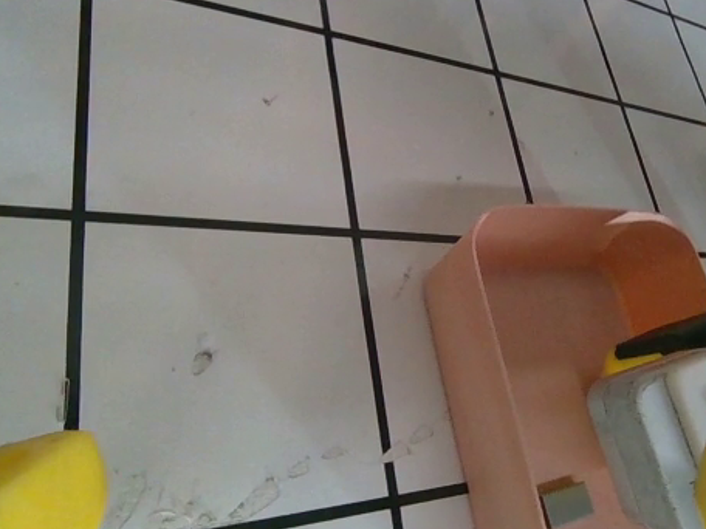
**How long would a straight line from the spot at pixel x=406, y=92 to the spot at pixel x=226, y=421 be?
[A] 17.2 cm
[B] 30.2 cm**
A

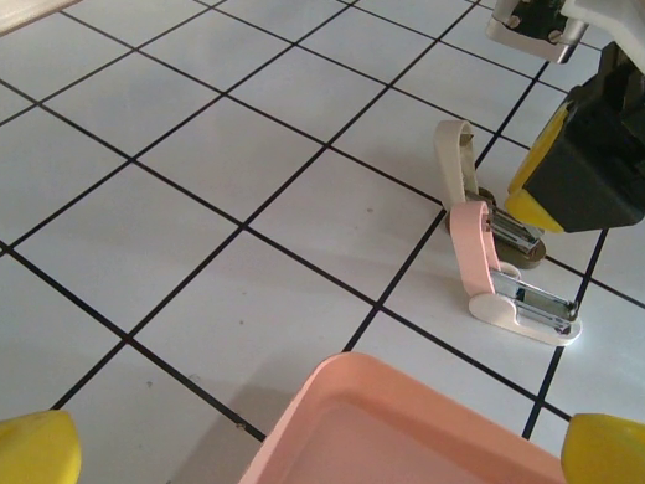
**How long would a straight line from the spot at pixel x=210, y=49 to the spot at pixel x=398, y=211 be?
[A] 5.5 cm
[B] 49.6 cm
[C] 23.8 cm
[D] 11.4 cm**
C

